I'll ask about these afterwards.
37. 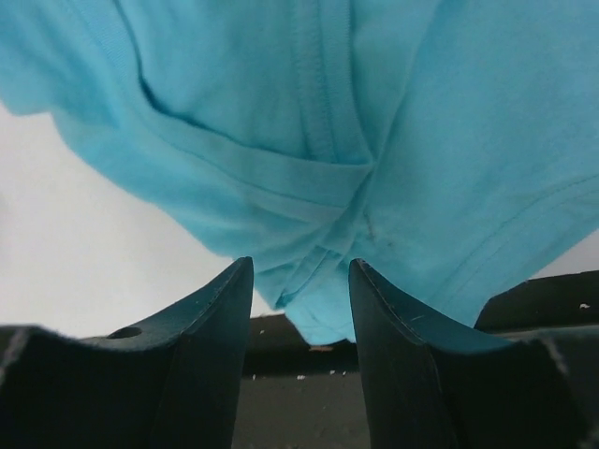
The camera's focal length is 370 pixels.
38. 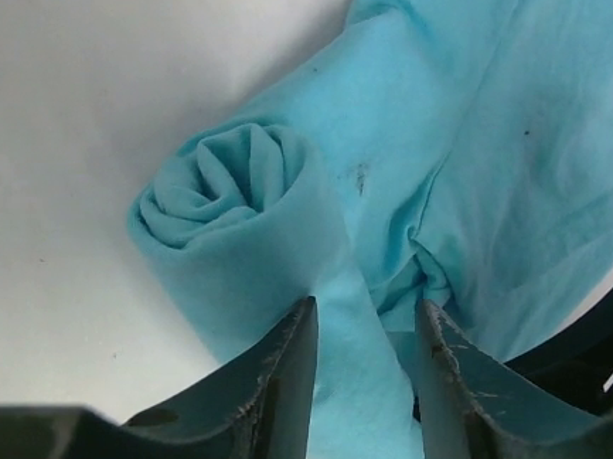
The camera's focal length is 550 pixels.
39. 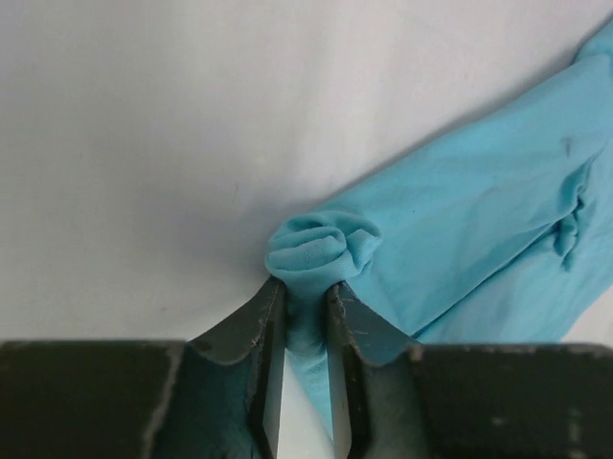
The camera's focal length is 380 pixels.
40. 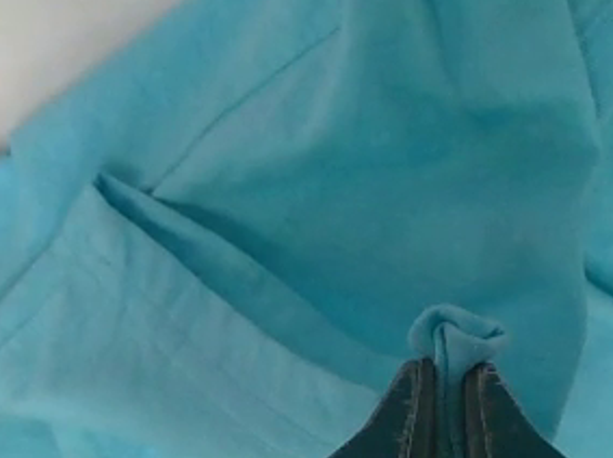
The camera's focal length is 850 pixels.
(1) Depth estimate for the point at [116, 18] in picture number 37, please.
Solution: Around 140 millimetres.
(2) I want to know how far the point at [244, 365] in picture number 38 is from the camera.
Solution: Around 99 millimetres.
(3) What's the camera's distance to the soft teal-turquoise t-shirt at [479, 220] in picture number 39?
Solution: Around 180 millimetres.
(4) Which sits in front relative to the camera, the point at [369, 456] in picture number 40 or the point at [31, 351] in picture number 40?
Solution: The point at [369, 456] in picture number 40.
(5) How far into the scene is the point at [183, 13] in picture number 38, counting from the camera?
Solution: Around 153 millimetres.
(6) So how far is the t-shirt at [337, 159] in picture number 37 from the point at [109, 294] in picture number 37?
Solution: Around 184 millimetres.
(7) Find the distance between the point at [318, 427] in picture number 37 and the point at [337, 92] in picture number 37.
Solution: Around 202 millimetres.
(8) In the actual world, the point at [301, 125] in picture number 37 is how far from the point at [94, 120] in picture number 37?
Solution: Around 98 millimetres.
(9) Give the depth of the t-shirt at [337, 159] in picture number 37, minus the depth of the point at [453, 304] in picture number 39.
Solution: -40 millimetres.
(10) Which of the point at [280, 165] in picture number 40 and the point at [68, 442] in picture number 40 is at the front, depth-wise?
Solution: The point at [280, 165] in picture number 40.
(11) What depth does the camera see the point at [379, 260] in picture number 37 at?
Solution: Around 172 millimetres.
